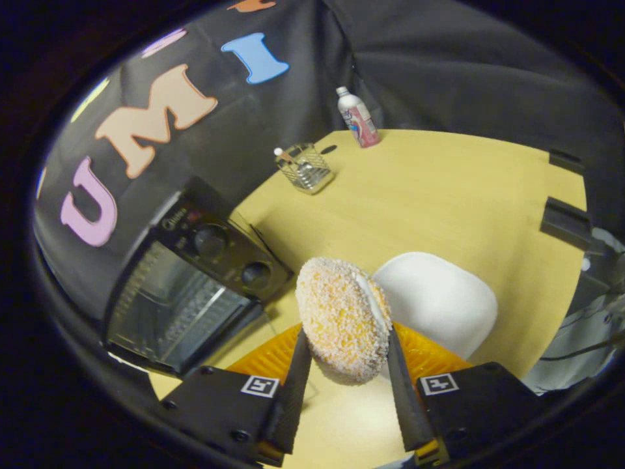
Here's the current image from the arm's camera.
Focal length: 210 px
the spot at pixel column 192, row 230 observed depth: 7 in
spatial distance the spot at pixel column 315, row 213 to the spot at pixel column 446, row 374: 14 in
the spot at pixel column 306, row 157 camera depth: 16 in
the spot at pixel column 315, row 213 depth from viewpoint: 16 in
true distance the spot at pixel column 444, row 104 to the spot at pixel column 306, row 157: 24 in
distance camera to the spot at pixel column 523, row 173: 8 in
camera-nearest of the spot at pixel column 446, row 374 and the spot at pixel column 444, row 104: the spot at pixel column 446, row 374
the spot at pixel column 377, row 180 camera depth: 15 in
